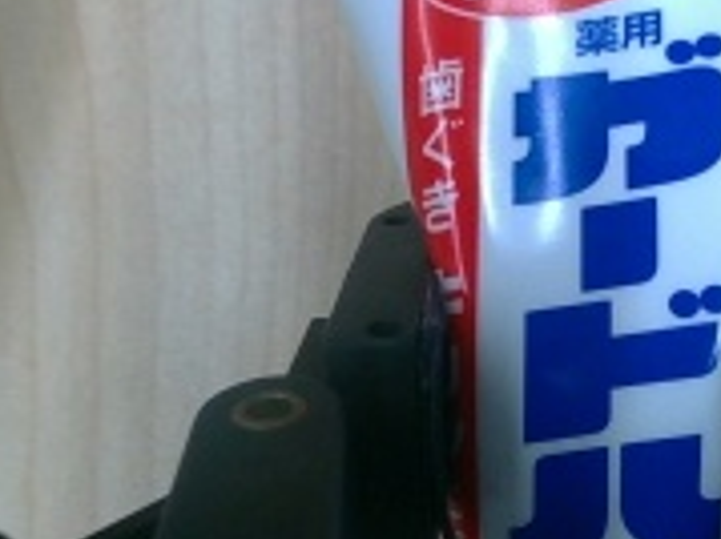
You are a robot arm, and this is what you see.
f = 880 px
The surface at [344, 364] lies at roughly 8.0cm from the camera.
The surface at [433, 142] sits 8.3cm from the camera.
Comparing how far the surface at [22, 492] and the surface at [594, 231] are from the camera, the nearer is the surface at [594, 231].
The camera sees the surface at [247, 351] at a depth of 15.2cm.
